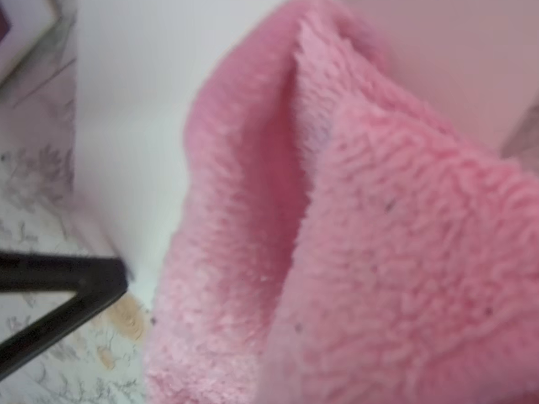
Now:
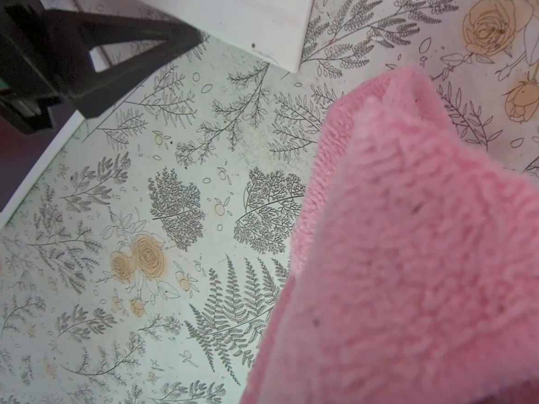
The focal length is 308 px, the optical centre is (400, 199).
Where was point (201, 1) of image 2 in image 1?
out of view
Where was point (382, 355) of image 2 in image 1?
moved
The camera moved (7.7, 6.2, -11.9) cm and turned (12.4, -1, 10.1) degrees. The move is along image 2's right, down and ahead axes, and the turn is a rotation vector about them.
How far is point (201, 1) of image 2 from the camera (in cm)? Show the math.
Match in image 1: out of view, so can't triangulate
Estimated depth ≈ 20.6 cm
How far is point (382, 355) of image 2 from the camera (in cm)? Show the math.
Match in image 1: it moved, so can't triangulate
Estimated depth ≈ 5.8 cm
